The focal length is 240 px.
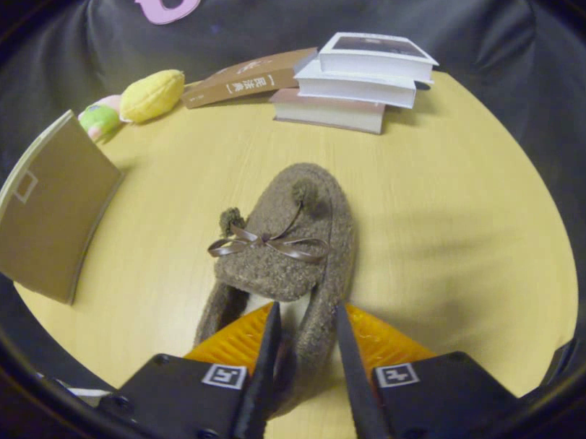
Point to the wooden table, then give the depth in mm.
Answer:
[459,236], 189 mm

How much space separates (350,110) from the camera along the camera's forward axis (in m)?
0.281

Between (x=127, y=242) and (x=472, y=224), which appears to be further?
(x=127, y=242)

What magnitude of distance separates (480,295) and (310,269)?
0.164 meters

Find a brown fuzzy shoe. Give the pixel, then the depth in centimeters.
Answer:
(286,236), 16.3 centimeters

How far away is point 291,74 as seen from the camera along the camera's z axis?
300 millimetres

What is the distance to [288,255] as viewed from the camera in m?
0.151

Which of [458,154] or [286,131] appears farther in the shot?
[286,131]

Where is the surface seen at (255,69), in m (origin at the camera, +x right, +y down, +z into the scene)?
(-0.075, -0.307, 0.342)

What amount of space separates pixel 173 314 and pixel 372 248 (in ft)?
0.697

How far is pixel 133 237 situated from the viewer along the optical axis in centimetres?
26.5

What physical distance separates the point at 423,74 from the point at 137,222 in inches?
18.19

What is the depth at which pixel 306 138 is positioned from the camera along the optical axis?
301mm

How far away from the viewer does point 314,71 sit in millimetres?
288

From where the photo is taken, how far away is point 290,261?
15.1cm

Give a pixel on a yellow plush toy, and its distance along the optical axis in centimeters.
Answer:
[152,94], 37.8 centimeters

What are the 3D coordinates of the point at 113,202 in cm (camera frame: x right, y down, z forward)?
(-30.4, -3.1, 31.4)

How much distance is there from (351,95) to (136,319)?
0.426m

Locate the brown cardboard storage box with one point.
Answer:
[48,211]

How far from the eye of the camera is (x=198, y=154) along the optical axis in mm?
327

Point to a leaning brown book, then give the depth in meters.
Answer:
(246, 79), 0.328 meters
